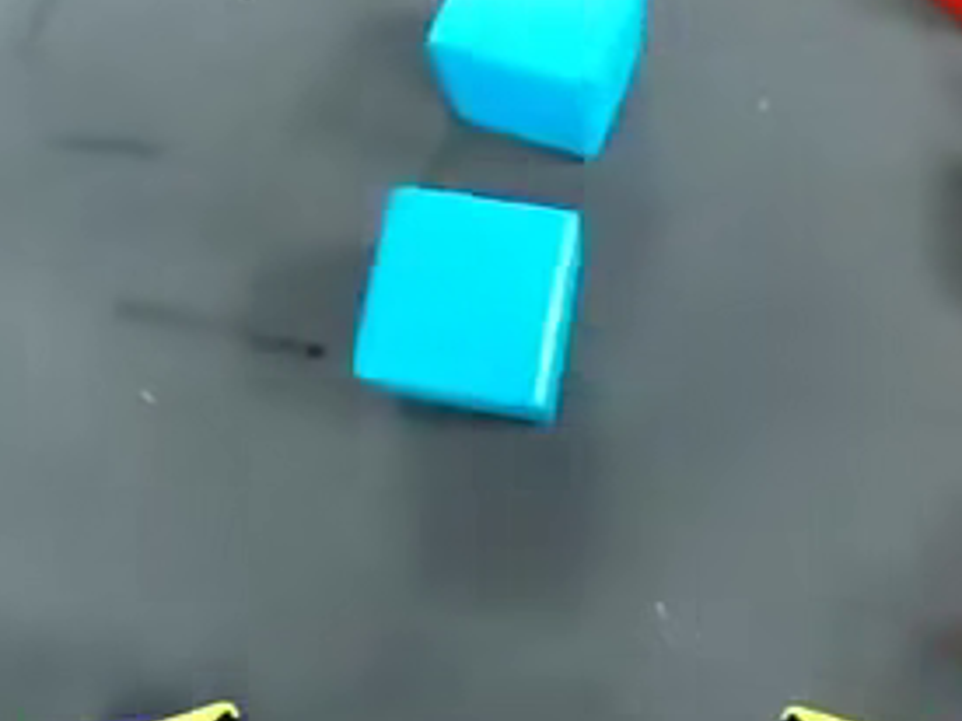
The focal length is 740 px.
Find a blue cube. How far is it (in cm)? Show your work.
Pixel: (467, 302)
Edges: (452, 403), (488, 196)
Size in pixels = √((488 - 452)² + (403 - 196)²) = 210 px
Physical size ≈ 3.2 cm
Distance = focal length · physical size / size in pixels = 740 · 3.2 / 210 = 11.3 cm
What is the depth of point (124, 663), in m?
0.142
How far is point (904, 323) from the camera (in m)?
0.128
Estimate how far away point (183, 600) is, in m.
0.141
